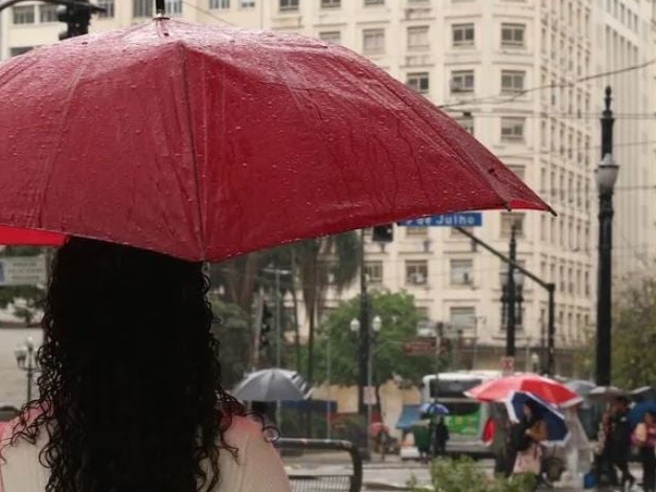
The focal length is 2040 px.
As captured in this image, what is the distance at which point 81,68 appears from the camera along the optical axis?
12.4 feet

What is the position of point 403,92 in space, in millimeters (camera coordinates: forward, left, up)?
(4280, -157, 321)

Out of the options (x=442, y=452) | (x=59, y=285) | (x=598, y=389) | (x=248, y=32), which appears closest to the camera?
(x=59, y=285)

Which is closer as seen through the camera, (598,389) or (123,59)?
(123,59)

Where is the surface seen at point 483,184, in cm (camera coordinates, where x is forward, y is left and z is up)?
(411, -31, 12)

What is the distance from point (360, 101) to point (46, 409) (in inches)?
42.4

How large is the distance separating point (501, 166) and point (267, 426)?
111cm

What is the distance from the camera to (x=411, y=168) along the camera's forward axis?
13.2ft

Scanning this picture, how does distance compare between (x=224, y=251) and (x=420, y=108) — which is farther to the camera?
(x=420, y=108)

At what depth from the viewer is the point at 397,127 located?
13.3ft

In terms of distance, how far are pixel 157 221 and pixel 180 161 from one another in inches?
7.2

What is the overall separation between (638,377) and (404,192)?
6171 centimetres

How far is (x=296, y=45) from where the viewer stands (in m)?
4.15

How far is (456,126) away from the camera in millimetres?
4308

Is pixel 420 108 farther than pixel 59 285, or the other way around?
pixel 420 108

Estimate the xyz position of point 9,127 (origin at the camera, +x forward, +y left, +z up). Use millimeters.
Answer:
(3791, 596, 223)

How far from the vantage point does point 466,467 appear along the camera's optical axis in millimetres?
23835

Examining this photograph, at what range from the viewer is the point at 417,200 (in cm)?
395

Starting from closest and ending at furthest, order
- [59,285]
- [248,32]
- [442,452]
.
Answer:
[59,285] < [248,32] < [442,452]

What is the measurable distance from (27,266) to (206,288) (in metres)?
31.2

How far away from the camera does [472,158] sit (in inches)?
166

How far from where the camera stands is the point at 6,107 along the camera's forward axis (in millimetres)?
3832

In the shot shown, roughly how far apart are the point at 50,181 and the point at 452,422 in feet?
247
